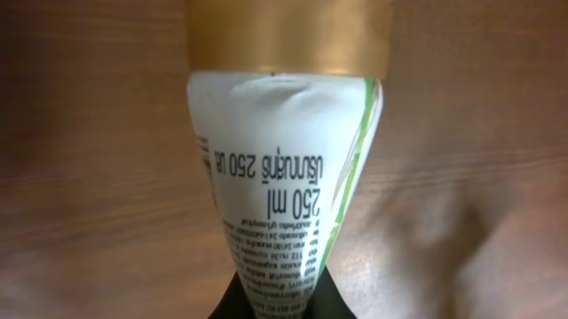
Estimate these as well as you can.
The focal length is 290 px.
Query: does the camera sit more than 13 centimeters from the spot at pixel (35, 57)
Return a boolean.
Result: true
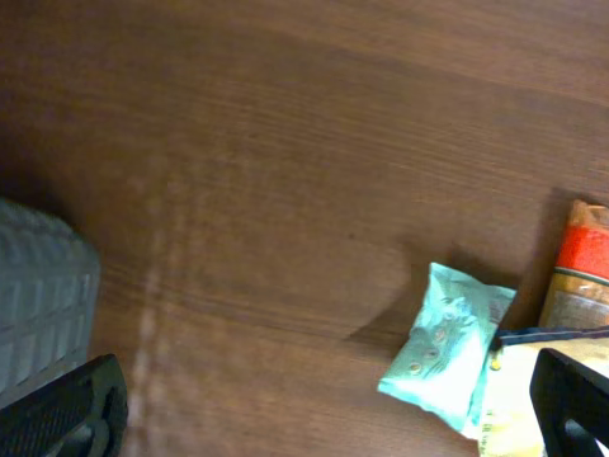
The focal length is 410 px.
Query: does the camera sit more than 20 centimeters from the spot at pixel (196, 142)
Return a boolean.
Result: true
